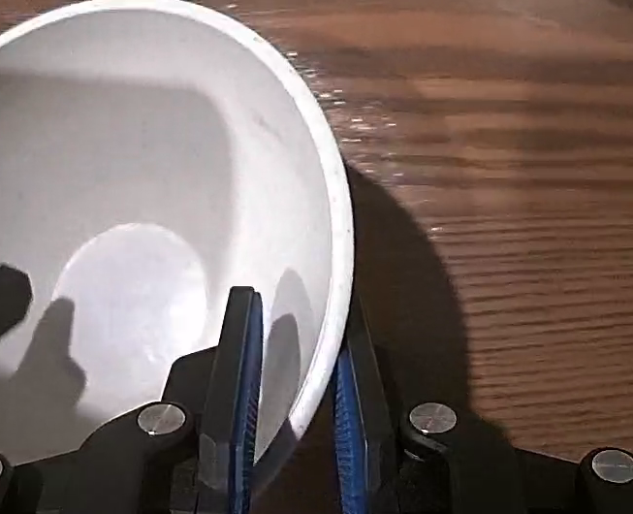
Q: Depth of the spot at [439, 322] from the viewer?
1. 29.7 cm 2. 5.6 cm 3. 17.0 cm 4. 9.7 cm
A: 3
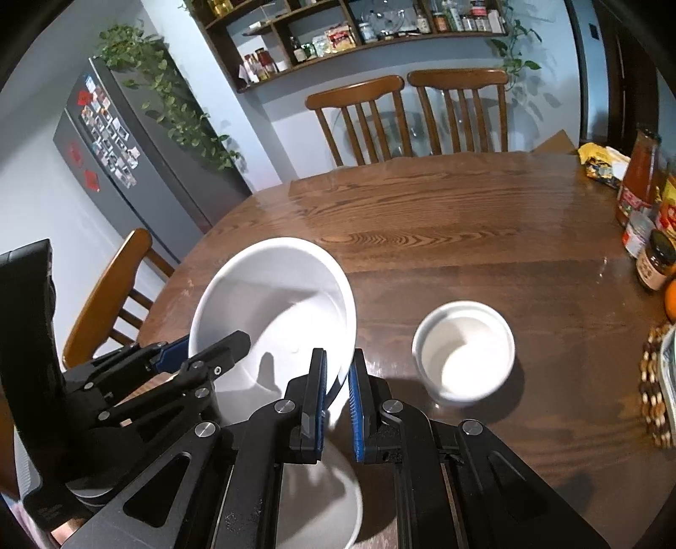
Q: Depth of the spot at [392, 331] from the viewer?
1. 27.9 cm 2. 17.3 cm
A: 1
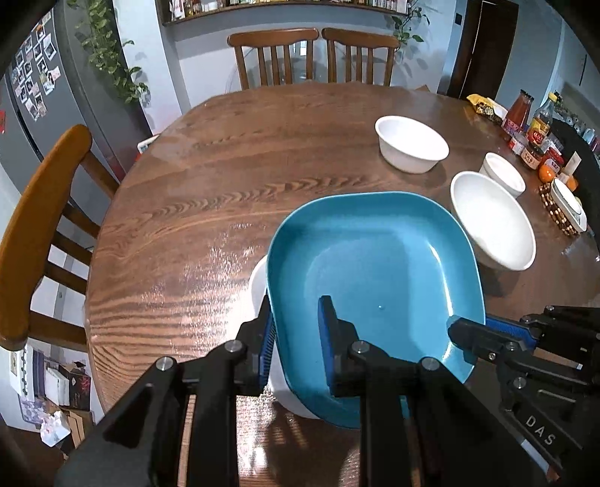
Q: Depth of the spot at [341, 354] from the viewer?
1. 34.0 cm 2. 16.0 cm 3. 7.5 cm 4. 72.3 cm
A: 3
